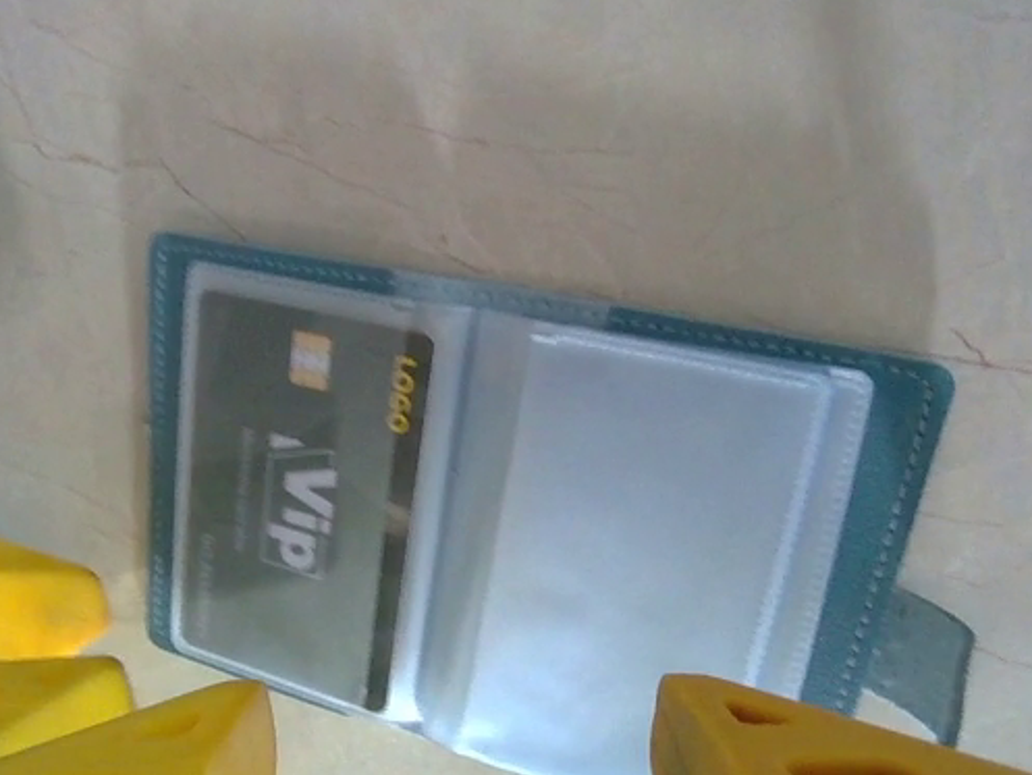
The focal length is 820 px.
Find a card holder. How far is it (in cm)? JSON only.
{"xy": [638, 501], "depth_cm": 14.9}
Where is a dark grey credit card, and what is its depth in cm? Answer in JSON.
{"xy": [306, 422], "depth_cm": 16.8}
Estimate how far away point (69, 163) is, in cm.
18.8
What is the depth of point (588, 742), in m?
0.16
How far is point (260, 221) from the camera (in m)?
0.17
